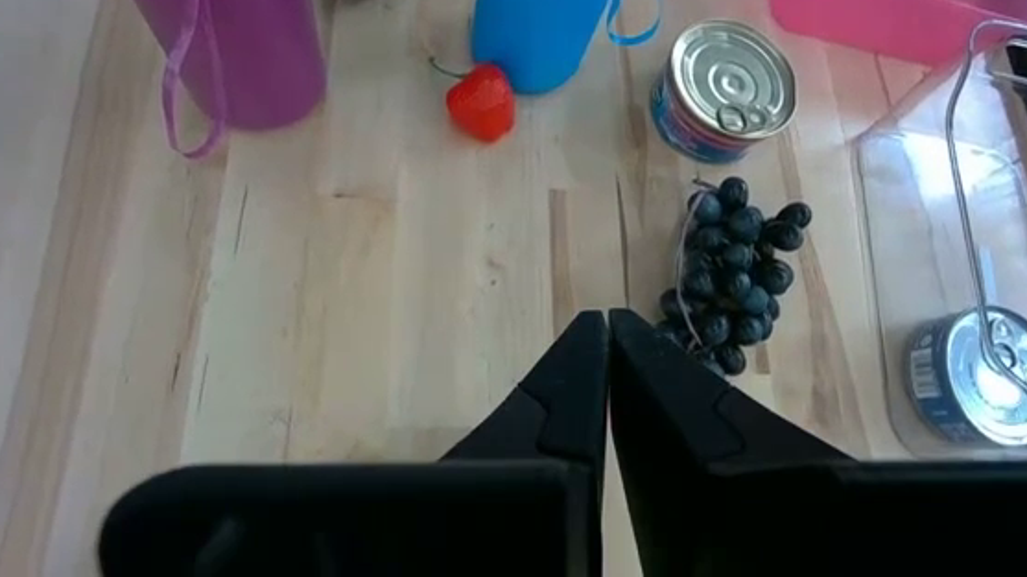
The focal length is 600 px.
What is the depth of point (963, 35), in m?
0.437
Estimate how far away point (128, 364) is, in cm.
28.0
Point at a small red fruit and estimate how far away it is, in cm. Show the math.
Pixel: (480, 100)
Opposite edges: (462, 79), (508, 131)
Apparent size = √((508 − 462)² + (131 − 79)²) = 69 px
Real size ≈ 4.0 cm
Depth = focal length × real size / apparent size = 600 × 4.0 / 69 = 34.8 cm
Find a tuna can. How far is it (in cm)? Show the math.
Pixel: (721, 96)
Opposite edges: (695, 156), (757, 31)
Apparent size = √((757 − 695)² + (156 − 31)²) = 140 px
Real size ≈ 9.0 cm
Depth = focal length × real size / apparent size = 600 × 9.0 / 140 = 38.6 cm
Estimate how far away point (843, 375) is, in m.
0.367
